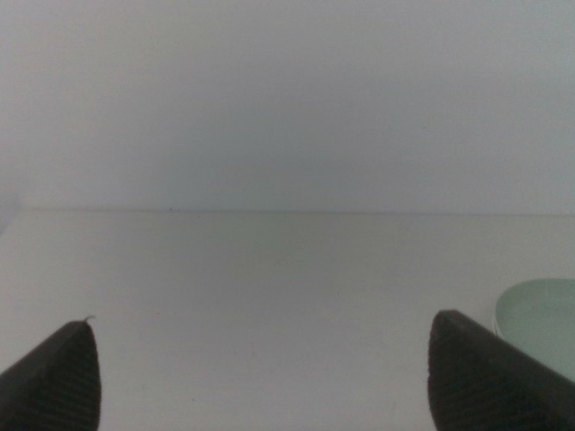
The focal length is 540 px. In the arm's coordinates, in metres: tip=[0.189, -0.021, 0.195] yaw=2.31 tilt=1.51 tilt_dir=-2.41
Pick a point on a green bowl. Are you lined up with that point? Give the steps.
Green bowl: pixel (570, 342)
Going straight down, the gripper lands: below the picture
Error right in the picture ≈ 0.265 m
Error up in the picture ≈ 0.249 m
Picture right, in the arm's axes = (cos(yaw), sin(yaw)) = (cos(2.31), sin(2.31)) = (-0.674, 0.739)
Picture up, in the arm's axes = (-sin(yaw), cos(yaw)) = (-0.739, -0.674)
Move = error right × picture right + error up × picture up = 0.265 × (-0.674, 0.739) + 0.249 × (-0.739, -0.674) = (-0.363, 0.028) m
Target = tip + move = (0.189, -0.021) + (-0.363, 0.028) = (-0.174, 0.007) m
Distance to move = √((-0.363)² + 0.028²) = 0.364 m
Lined up (within 0.02 m)? 0.364 ≥ 0.02, so no
